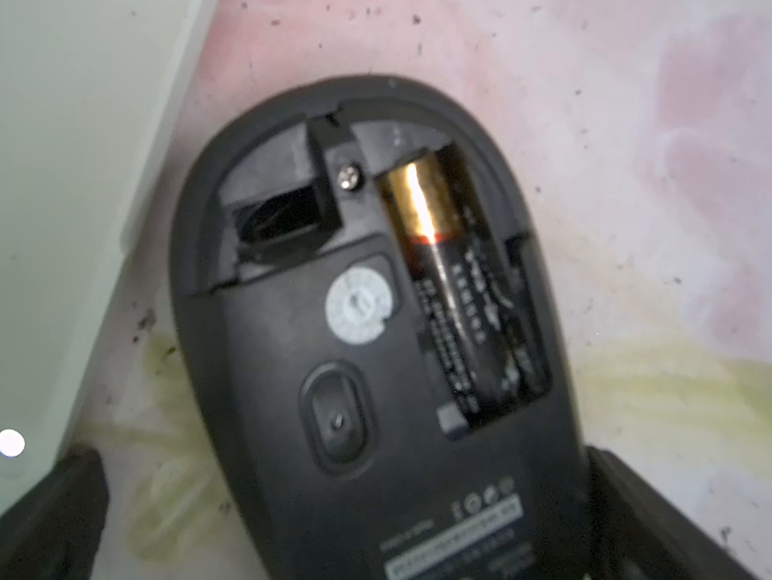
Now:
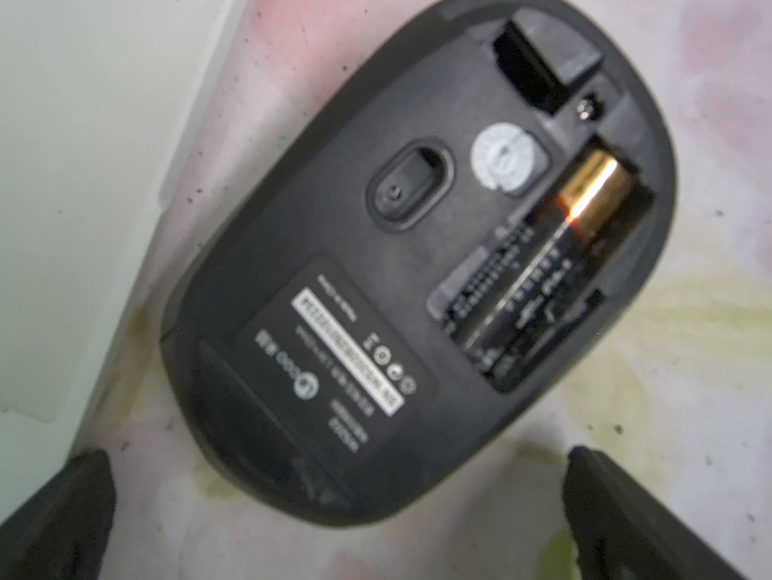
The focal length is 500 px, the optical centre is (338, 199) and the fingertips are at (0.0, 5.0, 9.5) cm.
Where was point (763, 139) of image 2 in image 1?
[731, 202]
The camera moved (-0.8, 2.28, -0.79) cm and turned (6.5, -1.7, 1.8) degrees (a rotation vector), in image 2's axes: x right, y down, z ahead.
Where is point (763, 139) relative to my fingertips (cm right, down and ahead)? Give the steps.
Match in image 1: (731, 202)
Lens distortion: small
Without the rotation = (731, 202) rotated by (-6.5, 1.7, -1.8) degrees = (759, 247)
Parallax in y = 247 - 139 = 108 px
Pixels from centre = 247 - 199 = 48 px
Depth = (focal length · move down - pixels from centre · move ahead) / parallax = (500 · 2.28 - 48 · (-0.79)) / 108 = (1140 - (-37.92)) / 108 = 1177.92 / 108 = 10.9 cm
Right of the camera = (x - centre x) · depth / focal length = (763 - 338) · 10.9 / 500 = 9.3 cm
Down from the camera = (y - centre y) · depth / focal length = (139 - 199) · 10.9 / 500 = -1.3 cm
Offset = (right, down, depth) - fingertips = (9.3, -1.3, 10.9) - (0.0, 5.0, 9.5) = (9.3, -6.3, 1.4) cm
Between the fingers? no
